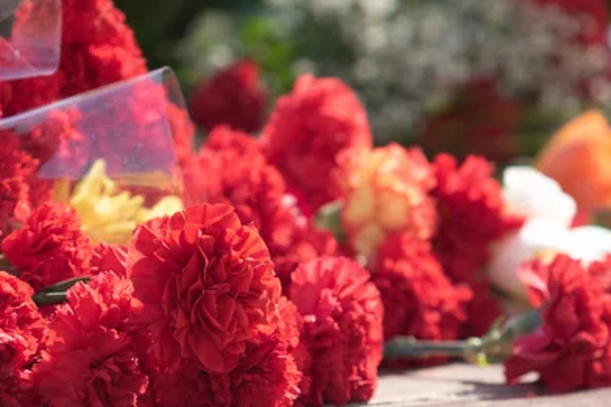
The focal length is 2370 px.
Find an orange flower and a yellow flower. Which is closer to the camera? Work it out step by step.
Orange flower: pixel (385, 195), depth ~ 134.3 cm
Yellow flower: pixel (111, 206), depth ~ 118.4 cm
Comparison: 118.4 < 134.3
Closer: yellow flower
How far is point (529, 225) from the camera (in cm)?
141.0
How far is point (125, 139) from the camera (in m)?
1.202
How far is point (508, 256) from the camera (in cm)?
140.3
